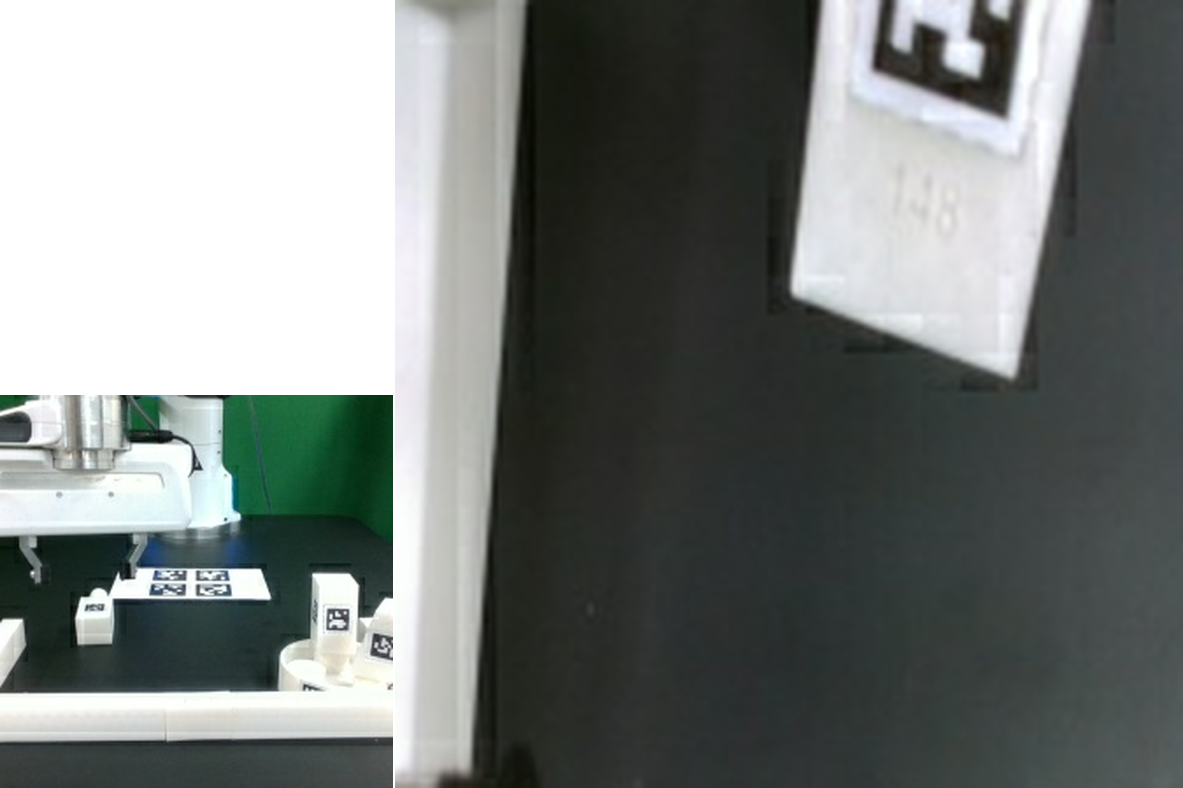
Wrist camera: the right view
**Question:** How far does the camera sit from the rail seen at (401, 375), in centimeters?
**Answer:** About 12.7 centimeters from the camera.

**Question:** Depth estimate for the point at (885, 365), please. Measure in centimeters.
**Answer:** 15.5 centimeters.

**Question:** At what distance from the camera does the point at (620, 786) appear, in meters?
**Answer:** Looks like 0.182 meters.

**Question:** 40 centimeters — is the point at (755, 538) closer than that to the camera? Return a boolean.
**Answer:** true

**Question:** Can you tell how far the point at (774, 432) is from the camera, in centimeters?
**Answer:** About 16.0 centimeters.

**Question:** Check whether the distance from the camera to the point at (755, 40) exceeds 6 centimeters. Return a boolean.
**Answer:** true

